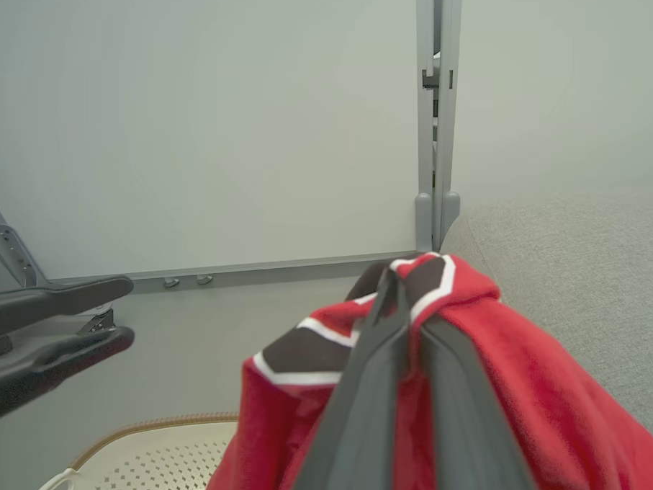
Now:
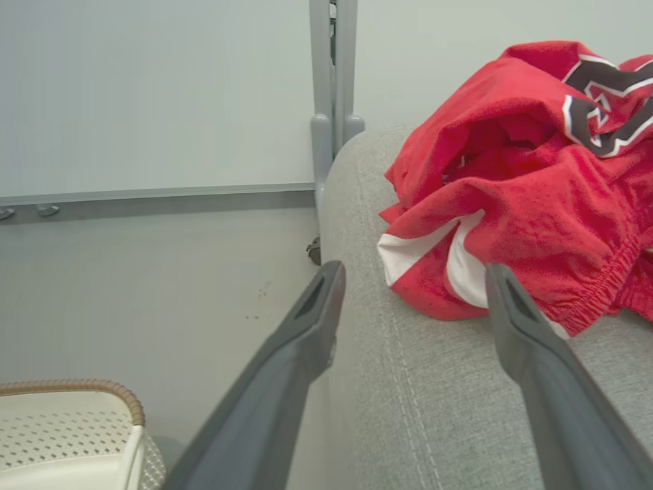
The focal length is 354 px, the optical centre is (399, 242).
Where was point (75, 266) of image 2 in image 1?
[226, 325]
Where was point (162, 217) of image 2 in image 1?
[290, 284]
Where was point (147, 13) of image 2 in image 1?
[297, 128]
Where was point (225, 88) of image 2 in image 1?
[348, 178]
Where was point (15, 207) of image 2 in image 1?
[180, 278]
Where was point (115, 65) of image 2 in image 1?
[270, 167]
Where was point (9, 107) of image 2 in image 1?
[191, 202]
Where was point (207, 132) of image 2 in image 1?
[332, 213]
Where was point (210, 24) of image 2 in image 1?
[341, 132]
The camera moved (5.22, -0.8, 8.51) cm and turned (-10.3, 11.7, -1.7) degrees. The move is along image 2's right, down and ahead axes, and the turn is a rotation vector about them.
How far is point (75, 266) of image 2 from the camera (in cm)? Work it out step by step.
In image 1: (226, 325)
Lens distortion: too large to triangulate
Depth ~ 65.1 cm
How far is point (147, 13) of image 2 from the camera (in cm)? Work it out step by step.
In image 1: (297, 128)
Lens distortion: too large to triangulate
Depth ~ 53.7 cm
